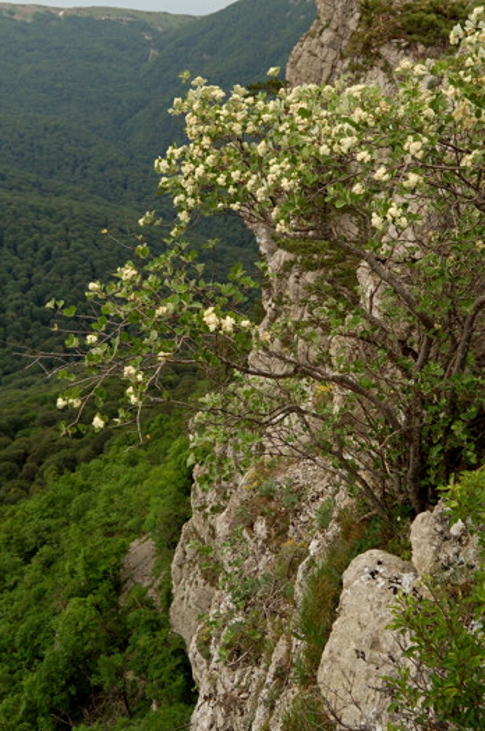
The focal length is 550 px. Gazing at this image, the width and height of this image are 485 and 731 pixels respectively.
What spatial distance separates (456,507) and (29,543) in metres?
46.1

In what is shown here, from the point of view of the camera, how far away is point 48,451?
262ft

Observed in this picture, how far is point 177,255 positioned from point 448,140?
273cm

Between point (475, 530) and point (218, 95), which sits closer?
point (475, 530)

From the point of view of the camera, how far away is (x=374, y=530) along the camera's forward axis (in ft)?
23.4

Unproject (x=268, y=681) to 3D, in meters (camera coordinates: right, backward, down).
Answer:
(0.35, -7.57, 4.12)

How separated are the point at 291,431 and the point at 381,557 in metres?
1.90

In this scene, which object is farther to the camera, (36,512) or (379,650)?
(36,512)

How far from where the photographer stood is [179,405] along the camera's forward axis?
5.21 meters

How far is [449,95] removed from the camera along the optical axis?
437 centimetres

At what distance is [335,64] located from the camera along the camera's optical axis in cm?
3213

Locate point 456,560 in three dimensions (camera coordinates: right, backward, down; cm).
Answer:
(190, -500, 172)

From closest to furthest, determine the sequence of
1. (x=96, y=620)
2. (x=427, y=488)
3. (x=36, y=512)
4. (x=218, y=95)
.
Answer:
1. (x=218, y=95)
2. (x=427, y=488)
3. (x=96, y=620)
4. (x=36, y=512)

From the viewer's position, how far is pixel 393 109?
4825 mm

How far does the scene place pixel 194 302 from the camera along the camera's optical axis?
4833mm

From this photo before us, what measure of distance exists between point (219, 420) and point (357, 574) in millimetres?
2181

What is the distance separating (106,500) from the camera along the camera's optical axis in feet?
140

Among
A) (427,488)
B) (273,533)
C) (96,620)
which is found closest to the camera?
(427,488)

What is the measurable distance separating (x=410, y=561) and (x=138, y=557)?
2864 centimetres

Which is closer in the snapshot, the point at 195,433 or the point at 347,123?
the point at 347,123

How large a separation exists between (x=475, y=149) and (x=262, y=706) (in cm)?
707

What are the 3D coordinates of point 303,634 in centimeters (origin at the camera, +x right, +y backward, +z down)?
(76, -712, 332)

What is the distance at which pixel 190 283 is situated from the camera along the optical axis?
5.21m
